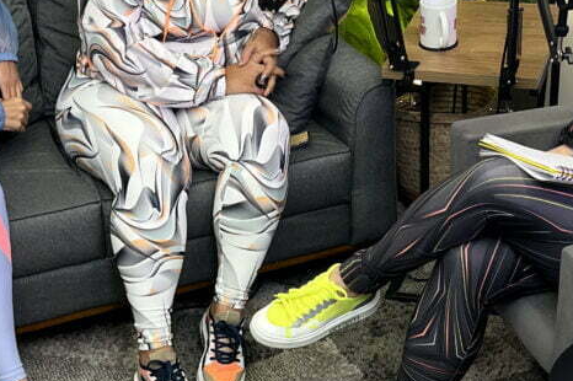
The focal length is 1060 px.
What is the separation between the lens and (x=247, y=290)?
2.46m

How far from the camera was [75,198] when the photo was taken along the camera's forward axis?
2.38m

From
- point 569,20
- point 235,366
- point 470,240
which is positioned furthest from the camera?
point 569,20

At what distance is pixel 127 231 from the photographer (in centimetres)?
231

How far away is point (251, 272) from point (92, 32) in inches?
26.3

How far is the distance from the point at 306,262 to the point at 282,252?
20 cm

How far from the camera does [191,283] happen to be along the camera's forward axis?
257 centimetres

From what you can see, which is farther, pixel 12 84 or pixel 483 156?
pixel 12 84

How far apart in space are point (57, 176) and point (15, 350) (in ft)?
1.43

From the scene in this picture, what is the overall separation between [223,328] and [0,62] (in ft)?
2.81

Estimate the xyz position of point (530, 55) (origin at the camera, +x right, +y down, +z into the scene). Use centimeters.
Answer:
(58, -32, 252)

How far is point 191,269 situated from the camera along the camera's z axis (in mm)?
2530

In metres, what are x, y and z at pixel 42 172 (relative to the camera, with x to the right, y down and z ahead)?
(-0.57, -0.04, 2.48)

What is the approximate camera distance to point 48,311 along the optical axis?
2.43 metres

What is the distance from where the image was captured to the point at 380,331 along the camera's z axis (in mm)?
2537

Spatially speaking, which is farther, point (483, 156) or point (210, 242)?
point (210, 242)

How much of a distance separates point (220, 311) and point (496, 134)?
74 centimetres

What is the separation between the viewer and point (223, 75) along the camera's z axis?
2.56 m

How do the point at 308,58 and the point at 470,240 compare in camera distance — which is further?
the point at 308,58

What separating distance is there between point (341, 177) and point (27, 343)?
2.82ft

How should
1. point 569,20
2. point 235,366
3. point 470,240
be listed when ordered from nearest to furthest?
point 470,240, point 235,366, point 569,20

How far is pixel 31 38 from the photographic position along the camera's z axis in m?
2.74

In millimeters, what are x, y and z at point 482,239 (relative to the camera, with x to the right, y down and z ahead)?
(362, 90, 1962)
